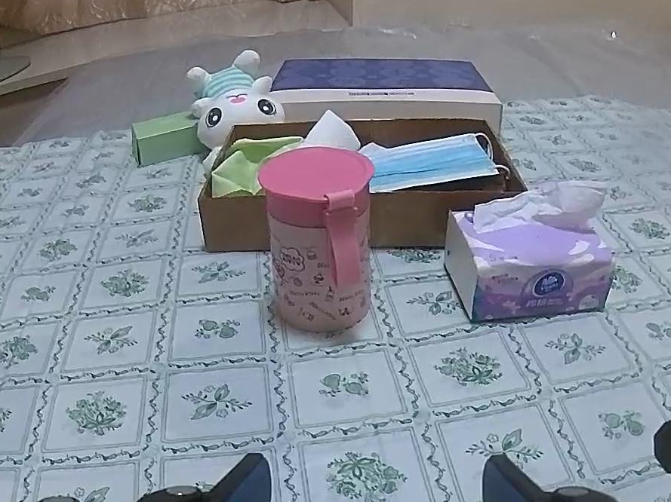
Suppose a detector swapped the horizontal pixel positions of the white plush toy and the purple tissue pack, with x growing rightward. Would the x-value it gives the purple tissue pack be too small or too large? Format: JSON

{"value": "too small"}

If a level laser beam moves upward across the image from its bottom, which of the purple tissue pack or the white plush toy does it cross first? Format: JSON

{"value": "the purple tissue pack"}

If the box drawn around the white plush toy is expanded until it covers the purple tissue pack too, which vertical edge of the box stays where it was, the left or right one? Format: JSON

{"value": "left"}

